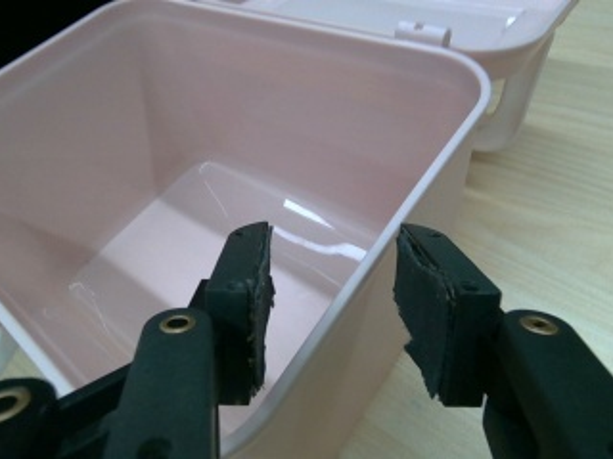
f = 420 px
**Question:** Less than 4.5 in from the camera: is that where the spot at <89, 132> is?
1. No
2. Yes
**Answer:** 1

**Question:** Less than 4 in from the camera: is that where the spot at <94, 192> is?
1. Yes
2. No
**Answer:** 2

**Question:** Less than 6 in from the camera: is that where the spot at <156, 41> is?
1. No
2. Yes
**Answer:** 1

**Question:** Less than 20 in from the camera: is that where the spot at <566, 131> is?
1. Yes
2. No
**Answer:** 1

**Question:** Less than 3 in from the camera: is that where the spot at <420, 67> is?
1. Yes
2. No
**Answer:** 2

